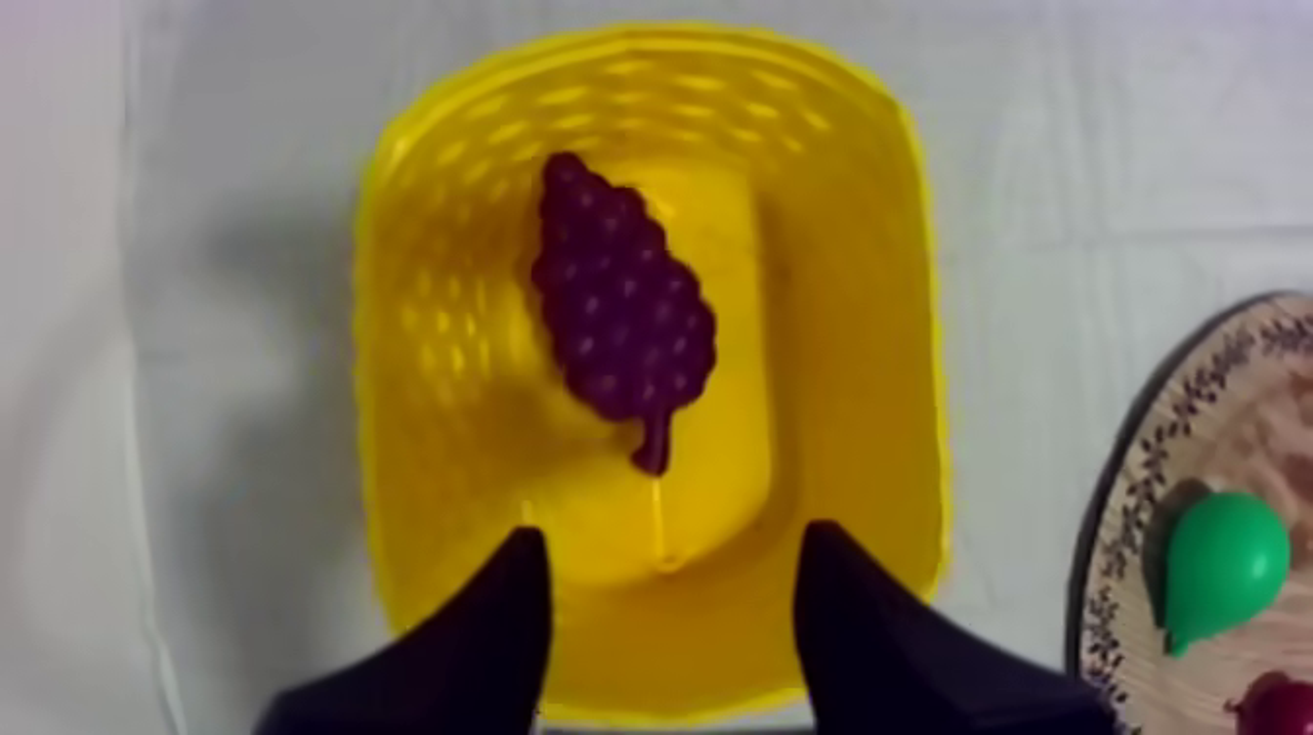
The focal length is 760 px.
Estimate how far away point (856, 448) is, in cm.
29.1
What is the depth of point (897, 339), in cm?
25.4
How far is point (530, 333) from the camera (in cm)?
34.9
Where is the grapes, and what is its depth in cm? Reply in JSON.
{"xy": [624, 313], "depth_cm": 29.2}
